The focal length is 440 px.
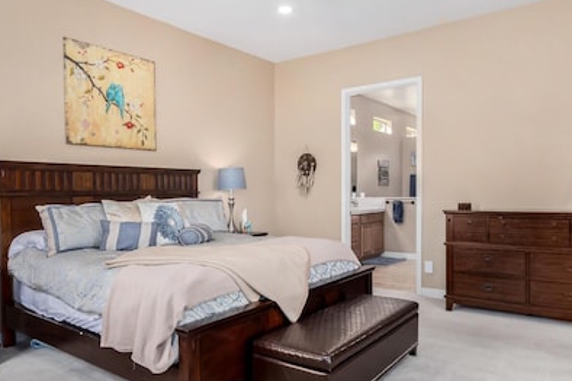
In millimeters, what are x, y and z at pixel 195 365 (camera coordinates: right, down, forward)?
(-440, 850, 2135)

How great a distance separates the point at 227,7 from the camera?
443 centimetres

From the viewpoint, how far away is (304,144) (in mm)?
6145

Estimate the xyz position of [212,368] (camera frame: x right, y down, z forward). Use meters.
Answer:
(-0.37, 0.90, 2.23)

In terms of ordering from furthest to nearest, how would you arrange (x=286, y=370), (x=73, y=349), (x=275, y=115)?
(x=275, y=115)
(x=73, y=349)
(x=286, y=370)

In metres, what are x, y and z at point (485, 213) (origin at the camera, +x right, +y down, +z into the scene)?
(1.90, 0.22, 4.25)

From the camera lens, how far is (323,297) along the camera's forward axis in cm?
314

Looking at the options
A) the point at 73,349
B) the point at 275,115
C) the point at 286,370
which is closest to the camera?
the point at 286,370

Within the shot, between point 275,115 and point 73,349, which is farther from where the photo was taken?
point 275,115

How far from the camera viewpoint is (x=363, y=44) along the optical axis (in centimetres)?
554

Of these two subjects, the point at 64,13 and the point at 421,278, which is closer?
the point at 64,13

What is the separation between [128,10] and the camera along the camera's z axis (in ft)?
14.5

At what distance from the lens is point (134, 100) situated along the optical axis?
4.48 meters

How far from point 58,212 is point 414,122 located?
28.5ft

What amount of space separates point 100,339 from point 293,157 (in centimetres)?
412

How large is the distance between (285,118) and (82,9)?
118 inches

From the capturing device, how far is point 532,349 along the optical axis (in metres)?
3.34

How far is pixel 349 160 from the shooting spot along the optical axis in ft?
19.3

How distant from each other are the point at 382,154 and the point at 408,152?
132cm

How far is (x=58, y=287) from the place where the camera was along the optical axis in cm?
283

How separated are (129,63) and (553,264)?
4.38 m

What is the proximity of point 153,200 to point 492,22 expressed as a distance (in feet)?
12.6
